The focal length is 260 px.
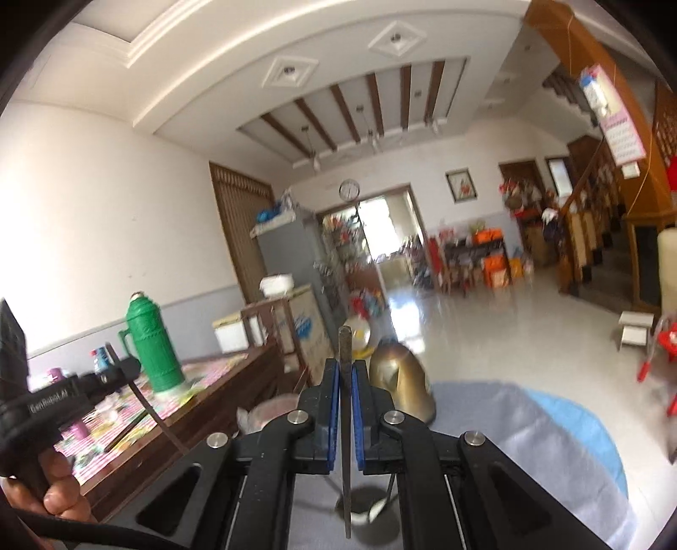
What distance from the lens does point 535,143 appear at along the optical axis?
3263 millimetres

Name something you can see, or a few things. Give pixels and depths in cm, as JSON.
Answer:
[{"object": "grey cloth", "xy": [507, 423], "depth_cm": 42.6}, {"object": "green thermos", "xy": [149, 342], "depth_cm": 60.4}, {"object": "brass kettle", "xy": [402, 380], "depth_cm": 53.4}, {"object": "holder", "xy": [372, 499], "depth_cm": 29.0}]

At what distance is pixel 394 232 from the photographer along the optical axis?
4461 mm

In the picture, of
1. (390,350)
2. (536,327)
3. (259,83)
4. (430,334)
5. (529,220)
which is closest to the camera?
(390,350)

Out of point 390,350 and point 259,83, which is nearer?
point 390,350

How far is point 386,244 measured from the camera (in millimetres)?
4536

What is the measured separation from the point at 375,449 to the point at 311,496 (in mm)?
506

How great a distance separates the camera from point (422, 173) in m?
4.022

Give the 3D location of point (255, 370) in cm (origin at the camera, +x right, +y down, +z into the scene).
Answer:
(-30.4, 25.7, 85.8)

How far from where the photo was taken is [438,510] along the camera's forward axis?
1.61 inches

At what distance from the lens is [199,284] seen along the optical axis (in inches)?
77.72

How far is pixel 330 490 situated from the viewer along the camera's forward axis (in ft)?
1.378

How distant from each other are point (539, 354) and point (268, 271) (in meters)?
2.946

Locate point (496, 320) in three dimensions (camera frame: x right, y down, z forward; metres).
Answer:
(1.653, 0.237, 2.400)

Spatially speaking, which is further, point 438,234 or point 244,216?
point 438,234

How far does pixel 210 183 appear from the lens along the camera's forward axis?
2.370 meters

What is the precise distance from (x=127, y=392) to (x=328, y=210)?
14.104ft

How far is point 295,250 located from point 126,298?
199.1cm
